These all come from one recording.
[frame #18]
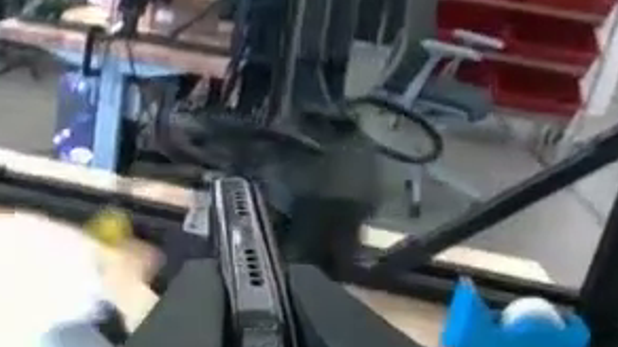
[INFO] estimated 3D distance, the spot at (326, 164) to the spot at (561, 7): 4.6 m
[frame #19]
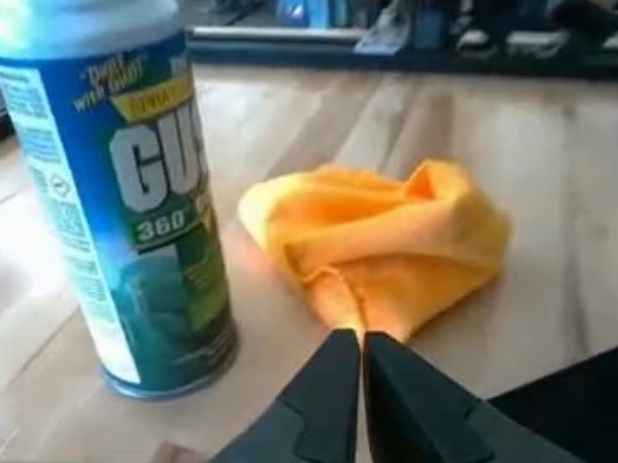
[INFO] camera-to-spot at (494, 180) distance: 0.4 m
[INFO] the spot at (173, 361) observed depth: 0.2 m
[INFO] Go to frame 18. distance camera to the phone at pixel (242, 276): 0.1 m
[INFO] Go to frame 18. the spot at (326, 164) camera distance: 0.4 m
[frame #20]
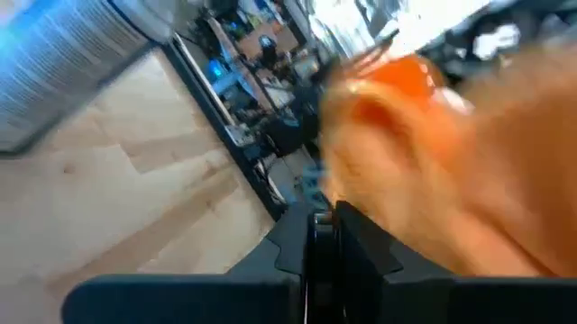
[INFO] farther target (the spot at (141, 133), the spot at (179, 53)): The spot at (179, 53)
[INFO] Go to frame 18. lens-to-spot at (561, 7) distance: 4.6 m
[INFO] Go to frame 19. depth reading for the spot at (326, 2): 2.2 m
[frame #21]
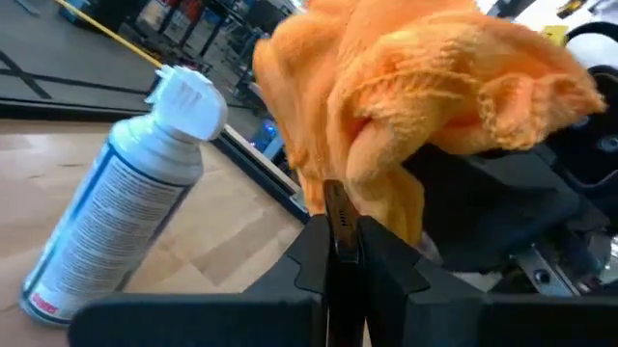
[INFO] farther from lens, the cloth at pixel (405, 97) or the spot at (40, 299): The spot at (40, 299)
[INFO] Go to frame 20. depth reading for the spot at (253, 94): 2.2 m
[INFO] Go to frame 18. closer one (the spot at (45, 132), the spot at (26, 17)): The spot at (26, 17)
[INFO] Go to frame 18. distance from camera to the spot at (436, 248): 0.8 m
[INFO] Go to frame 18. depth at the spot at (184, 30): 2.5 m
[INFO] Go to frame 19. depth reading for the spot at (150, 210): 0.2 m
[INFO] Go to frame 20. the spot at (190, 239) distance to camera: 0.4 m
